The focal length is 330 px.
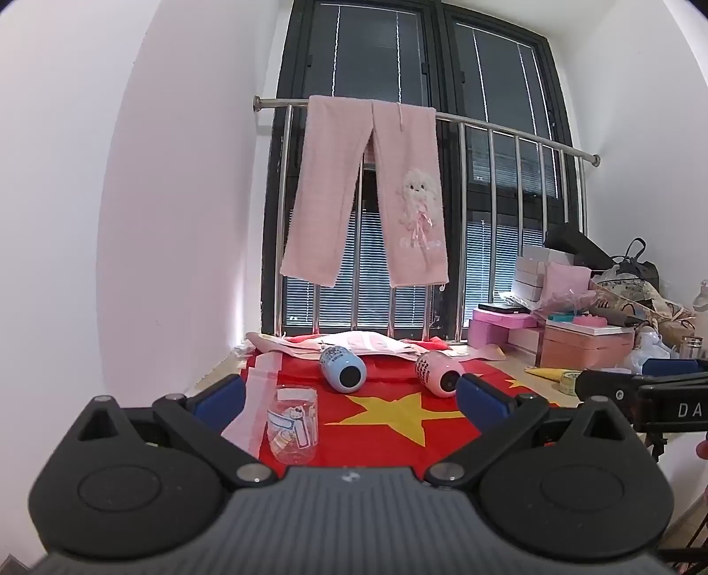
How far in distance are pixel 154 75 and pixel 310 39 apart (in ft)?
3.79

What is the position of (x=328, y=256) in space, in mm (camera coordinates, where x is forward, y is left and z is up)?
(1011, 78, 119)

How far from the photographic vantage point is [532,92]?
50.55 inches

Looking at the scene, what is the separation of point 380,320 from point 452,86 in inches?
42.19

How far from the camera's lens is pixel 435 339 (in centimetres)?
115.0

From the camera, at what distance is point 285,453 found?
371 mm

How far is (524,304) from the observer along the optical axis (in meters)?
1.00

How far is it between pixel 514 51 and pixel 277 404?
195.0 centimetres

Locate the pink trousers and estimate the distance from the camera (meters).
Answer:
(332, 177), 1.011 meters

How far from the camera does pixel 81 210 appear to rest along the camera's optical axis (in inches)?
10.43

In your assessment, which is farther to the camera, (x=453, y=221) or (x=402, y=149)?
(x=453, y=221)

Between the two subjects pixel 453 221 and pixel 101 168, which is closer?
pixel 101 168

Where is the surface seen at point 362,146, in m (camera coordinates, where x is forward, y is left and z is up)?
(1.035, -0.027, 0.501)

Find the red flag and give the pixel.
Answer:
(390,425)

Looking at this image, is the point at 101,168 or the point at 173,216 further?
the point at 173,216

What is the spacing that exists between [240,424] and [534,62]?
2060 mm

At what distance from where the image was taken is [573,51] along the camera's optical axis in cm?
113.0

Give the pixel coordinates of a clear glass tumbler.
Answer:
(293,423)

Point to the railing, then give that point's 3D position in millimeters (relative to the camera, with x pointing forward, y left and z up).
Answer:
[490,127], at (1129, -547, 674)

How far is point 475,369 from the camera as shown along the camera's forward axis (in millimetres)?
822

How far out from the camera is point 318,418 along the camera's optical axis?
0.52 meters
